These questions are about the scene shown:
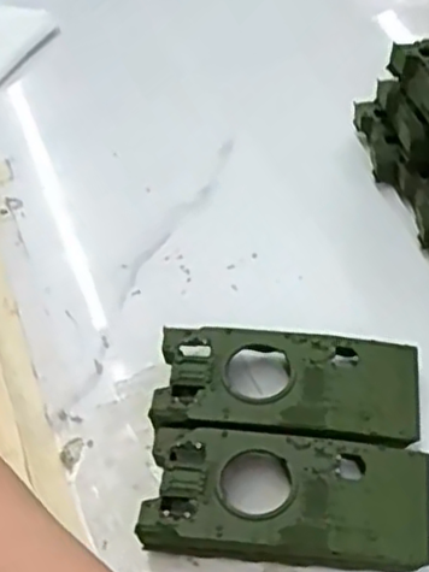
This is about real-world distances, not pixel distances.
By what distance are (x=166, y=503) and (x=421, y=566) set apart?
0.309 ft

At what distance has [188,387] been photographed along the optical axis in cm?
32.4

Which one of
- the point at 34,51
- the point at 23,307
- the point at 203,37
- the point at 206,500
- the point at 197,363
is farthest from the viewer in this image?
the point at 203,37

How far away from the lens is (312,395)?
31.5 cm

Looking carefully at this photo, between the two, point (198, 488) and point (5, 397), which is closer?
point (198, 488)

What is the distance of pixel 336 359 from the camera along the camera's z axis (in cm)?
32.7

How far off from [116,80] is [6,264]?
7.80 inches

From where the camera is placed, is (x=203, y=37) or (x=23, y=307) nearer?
(x=23, y=307)

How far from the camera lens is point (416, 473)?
0.295m

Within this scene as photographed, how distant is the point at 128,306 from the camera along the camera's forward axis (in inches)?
14.79

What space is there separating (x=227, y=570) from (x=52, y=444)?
3.60 inches

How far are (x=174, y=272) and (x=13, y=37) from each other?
0.622ft

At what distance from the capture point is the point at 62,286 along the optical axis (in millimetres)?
381

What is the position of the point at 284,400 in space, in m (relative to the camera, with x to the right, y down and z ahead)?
(0.028, 0.045, 0.315)

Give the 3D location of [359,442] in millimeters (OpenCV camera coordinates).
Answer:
(55, 60, 301)

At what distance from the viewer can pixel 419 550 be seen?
274mm

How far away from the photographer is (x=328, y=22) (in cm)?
64.8

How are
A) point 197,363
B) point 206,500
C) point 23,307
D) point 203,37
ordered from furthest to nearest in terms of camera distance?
1. point 203,37
2. point 23,307
3. point 197,363
4. point 206,500

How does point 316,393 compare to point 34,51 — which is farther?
point 34,51

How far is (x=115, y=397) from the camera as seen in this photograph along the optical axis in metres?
0.345

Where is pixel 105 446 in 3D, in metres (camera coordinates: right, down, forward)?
(-0.044, 0.066, 0.329)

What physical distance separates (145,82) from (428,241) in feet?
0.872
